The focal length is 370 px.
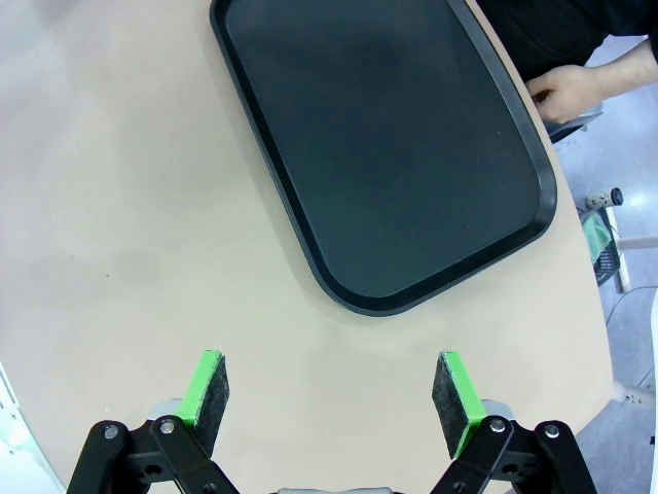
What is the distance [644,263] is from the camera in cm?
147.2

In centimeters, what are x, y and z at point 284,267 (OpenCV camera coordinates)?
(-3.6, 0.9, 28.7)

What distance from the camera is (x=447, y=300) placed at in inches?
12.29

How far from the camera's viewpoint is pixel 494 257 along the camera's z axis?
31.0 centimetres

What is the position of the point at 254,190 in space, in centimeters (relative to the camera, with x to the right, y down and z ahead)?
(-6.0, -5.1, 28.5)

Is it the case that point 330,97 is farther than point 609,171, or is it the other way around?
point 609,171

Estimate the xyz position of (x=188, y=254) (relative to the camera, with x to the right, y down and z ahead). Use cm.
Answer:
(-11.0, -0.1, 27.3)

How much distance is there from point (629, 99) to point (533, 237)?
7.470 ft

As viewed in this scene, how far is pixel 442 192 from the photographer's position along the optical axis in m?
0.313

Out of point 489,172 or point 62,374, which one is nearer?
point 62,374

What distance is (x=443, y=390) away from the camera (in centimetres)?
11.7

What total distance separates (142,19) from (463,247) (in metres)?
0.372

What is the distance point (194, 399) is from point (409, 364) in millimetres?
234

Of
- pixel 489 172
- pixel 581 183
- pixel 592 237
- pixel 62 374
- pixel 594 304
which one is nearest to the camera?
pixel 62 374

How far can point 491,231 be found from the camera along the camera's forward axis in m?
0.321

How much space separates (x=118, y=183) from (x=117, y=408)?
18.5 centimetres

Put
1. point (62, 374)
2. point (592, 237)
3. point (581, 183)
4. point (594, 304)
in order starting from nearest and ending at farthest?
point (62, 374) < point (594, 304) < point (592, 237) < point (581, 183)

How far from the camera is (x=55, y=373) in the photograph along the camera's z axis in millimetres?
244

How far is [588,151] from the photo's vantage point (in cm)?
143.6

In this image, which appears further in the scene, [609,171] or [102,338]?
[609,171]

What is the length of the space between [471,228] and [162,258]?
0.263 m

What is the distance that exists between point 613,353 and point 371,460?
5.841ft

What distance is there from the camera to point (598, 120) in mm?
1481
